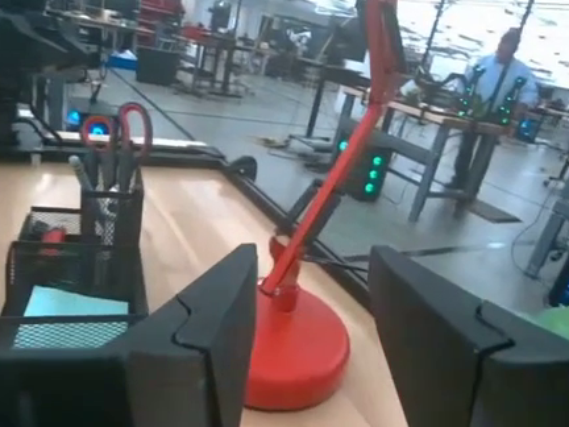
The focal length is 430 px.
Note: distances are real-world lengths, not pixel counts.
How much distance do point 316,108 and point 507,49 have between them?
1.972m

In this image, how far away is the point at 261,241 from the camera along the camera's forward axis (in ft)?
1.897

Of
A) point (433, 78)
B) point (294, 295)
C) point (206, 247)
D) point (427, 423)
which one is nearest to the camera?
point (427, 423)

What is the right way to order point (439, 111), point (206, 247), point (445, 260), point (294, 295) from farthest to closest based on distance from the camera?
point (439, 111), point (445, 260), point (206, 247), point (294, 295)

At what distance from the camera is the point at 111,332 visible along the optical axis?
0.982 feet

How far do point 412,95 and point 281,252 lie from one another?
3.558 m

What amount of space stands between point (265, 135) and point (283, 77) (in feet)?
2.623

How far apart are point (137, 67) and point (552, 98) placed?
4.463 m

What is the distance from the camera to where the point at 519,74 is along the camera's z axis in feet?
11.662

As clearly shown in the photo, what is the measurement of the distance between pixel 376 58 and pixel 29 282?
359 millimetres

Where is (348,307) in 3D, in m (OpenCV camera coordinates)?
(0.070, 0.103, 0.474)

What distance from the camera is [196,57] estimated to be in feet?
15.923

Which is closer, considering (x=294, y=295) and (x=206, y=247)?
(x=294, y=295)

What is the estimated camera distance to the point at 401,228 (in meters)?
3.211

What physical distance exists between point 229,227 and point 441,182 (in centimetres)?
351.1

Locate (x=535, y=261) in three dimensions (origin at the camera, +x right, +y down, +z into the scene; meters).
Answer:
(1.695, 0.324, 2.935)

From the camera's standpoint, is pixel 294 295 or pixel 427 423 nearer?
pixel 427 423

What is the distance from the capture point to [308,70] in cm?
485.0

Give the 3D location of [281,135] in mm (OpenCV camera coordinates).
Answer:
(-40, -867, 4720)

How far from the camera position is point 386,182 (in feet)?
12.316

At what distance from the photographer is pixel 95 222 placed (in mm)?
385

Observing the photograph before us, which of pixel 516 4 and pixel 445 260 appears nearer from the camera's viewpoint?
pixel 445 260

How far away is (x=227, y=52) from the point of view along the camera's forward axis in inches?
191.08
